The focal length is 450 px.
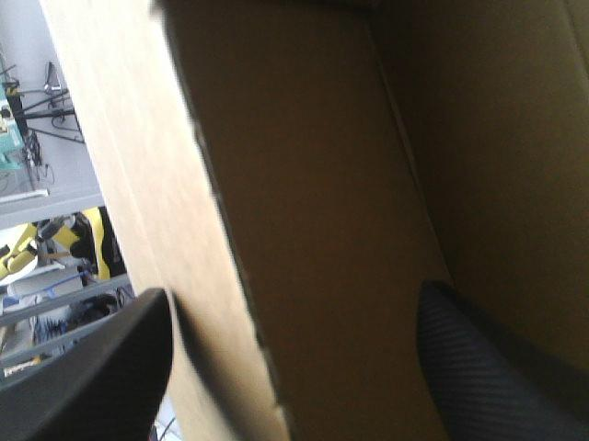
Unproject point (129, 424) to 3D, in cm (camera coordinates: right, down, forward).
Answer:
(-3.3, 4.6, 9.3)

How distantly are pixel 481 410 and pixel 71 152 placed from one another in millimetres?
4285

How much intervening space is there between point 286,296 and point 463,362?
0.125 ft

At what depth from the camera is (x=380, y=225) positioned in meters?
0.118

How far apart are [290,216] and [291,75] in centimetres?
3.3

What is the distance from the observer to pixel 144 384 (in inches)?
3.96

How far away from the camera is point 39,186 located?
16.195 ft

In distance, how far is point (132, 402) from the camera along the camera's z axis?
9.5 centimetres

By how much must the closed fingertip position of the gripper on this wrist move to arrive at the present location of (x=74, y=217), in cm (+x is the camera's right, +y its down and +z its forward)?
(-158.4, 11.2, 323.5)

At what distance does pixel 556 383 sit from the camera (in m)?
0.072

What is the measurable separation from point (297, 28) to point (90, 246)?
3615 millimetres

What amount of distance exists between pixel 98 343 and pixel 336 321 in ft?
0.159

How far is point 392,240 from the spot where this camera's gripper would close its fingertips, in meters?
0.032

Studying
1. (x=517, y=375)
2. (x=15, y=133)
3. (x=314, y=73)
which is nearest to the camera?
(x=517, y=375)

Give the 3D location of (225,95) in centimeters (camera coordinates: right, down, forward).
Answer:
(-1.3, -2.0, 9.1)

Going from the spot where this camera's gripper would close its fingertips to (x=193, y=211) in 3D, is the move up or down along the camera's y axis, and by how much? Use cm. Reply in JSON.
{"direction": "up", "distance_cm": 2.8}

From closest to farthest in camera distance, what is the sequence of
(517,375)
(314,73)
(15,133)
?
1. (517,375)
2. (314,73)
3. (15,133)

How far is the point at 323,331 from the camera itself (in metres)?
0.097

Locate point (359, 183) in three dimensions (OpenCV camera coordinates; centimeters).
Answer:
(1.7, -0.4, 11.5)

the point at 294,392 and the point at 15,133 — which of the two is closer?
the point at 294,392

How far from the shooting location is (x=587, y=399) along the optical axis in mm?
68

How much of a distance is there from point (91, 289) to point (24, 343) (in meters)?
0.825

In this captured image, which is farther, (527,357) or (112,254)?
(112,254)

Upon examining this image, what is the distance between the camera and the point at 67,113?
3605mm

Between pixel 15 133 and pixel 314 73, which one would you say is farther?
pixel 15 133

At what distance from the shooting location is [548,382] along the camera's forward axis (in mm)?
73

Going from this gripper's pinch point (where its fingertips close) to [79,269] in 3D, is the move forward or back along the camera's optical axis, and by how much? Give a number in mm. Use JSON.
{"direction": "forward", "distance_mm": 3554}
